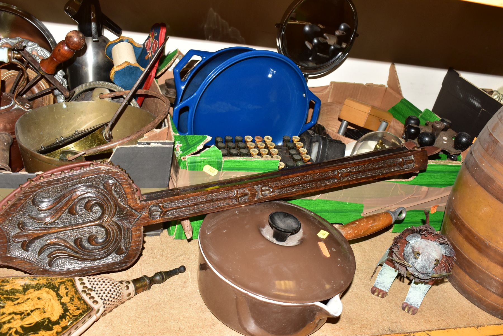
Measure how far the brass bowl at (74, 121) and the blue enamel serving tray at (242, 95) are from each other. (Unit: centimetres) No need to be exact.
28 cm or so.
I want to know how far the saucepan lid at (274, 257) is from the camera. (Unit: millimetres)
Looks like 690 mm.
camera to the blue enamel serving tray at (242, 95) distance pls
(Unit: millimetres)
That's 921 mm.
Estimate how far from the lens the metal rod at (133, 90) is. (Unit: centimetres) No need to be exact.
It's about 80 cm away.
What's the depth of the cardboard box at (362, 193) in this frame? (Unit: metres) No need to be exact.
0.91 m from the camera.
